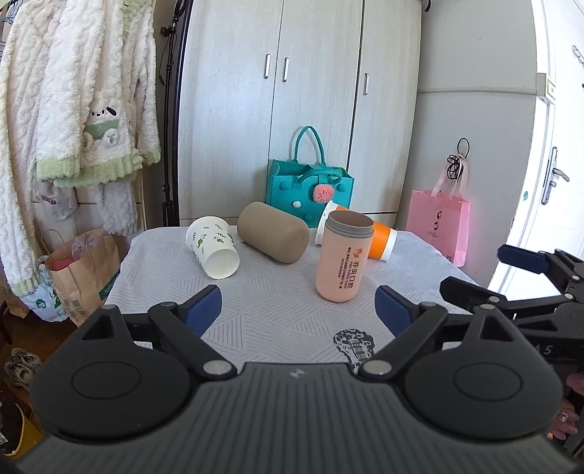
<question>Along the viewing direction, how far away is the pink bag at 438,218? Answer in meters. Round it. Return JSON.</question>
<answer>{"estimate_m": 0.98}</answer>
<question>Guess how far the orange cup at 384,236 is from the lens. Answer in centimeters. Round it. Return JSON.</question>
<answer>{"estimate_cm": 46}</answer>
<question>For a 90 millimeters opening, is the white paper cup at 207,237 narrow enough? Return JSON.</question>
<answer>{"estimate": true}</answer>
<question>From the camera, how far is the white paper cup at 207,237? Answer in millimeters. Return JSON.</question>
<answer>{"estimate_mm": 369}</answer>
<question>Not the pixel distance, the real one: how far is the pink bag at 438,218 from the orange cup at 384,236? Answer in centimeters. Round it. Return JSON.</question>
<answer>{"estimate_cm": 68}</answer>
